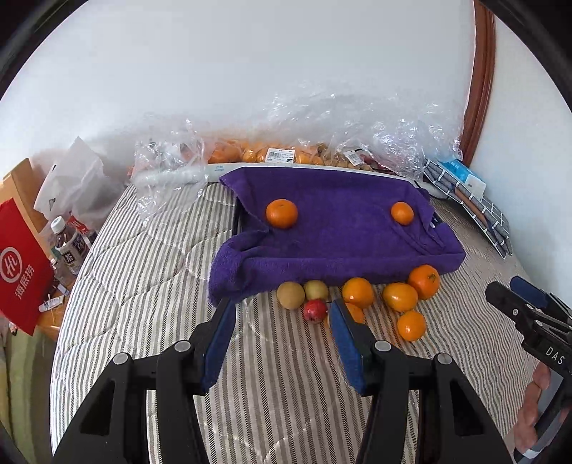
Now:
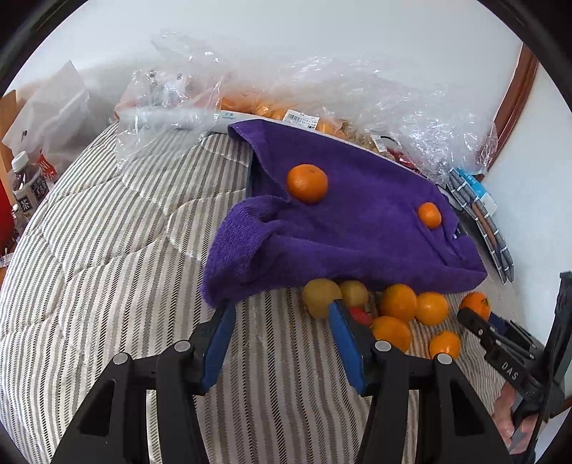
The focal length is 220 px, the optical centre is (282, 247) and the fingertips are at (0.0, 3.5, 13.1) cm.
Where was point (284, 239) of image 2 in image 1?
[255, 260]
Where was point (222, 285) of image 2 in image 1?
[221, 294]
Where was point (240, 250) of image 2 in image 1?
[227, 271]
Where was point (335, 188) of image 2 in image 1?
[309, 211]
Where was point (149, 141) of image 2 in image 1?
[163, 203]
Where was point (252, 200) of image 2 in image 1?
[235, 237]
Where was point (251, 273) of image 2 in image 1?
[238, 284]
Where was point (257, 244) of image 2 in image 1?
[237, 266]
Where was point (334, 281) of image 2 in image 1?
[300, 284]
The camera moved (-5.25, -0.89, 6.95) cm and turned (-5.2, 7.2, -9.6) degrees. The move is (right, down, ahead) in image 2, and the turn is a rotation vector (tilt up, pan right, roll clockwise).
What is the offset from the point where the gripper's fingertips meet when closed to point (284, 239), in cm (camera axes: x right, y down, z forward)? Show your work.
Match in image 1: (255, 260)
Lens distortion: small
Corrected for the turn = (255, 260) rotated by (5.2, -7.2, 9.6) degrees = (226, 233)
Disparity in x = 226 - 284 = -58 px
Pixels from centre = 226 - 282 = -56 px
Depth = (focal length * move right - pixels from centre * move ahead) / disparity = (220 * (-5.25) - (-56) * 6.95) / (-58) = (-1155 - (-389.2)) / (-58) = -765.8 / (-58) = 13.2 cm
Right of the camera = (x - centre x) * depth / focal length = (284 - 282) * 13.2 / 220 = 0.1 cm
Down from the camera = (y - centre y) * depth / focal length = (239 - 247) * 13.2 / 220 = -0.5 cm
Offset = (right, down, depth) - fingertips = (0.1, -0.5, 13.2) - (0.0, 3.5, 13.1) = (0.1, -4.0, 0.1) cm
Between the fingers? no
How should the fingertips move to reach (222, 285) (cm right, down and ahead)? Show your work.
Match in image 1: (221, 294)
Lens distortion: too large to triangulate
Depth by eye: about 12.4 cm
Right of the camera = (x - centre x) * depth / focal length = (222 - 282) * 12.4 / 220 = -3.4 cm
Down from the camera = (y - centre y) * depth / focal length = (285 - 247) * 12.4 / 220 = 2.1 cm
Offset = (right, down, depth) - fingertips = (-3.4, 2.1, 12.4) - (0.0, 3.5, 13.1) = (-3.4, -1.4, -0.7) cm
Between the fingers? maybe
